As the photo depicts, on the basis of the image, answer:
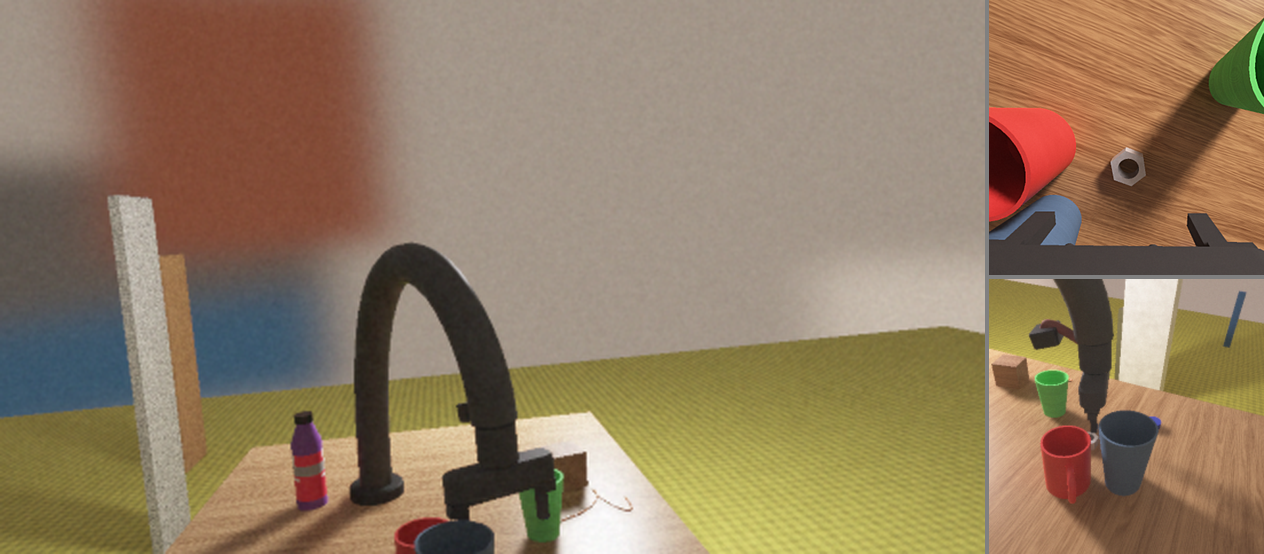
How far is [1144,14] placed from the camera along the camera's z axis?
0.570 ft

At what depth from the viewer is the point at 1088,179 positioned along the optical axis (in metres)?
0.199

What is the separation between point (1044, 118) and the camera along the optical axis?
0.514ft

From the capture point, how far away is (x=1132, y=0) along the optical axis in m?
0.173

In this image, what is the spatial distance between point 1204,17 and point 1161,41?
42 millimetres

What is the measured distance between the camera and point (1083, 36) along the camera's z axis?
17.9cm

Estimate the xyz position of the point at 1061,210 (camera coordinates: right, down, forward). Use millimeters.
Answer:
(-63, 73, 176)

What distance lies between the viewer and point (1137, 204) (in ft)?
0.656

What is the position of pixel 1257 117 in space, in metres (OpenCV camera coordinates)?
(0.133, -0.019, 0.180)

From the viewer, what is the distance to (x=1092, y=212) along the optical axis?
204 mm

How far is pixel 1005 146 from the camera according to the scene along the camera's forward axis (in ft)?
0.624

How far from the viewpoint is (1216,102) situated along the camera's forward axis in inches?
7.09

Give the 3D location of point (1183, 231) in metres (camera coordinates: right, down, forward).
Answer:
(0.068, 0.113, 0.202)
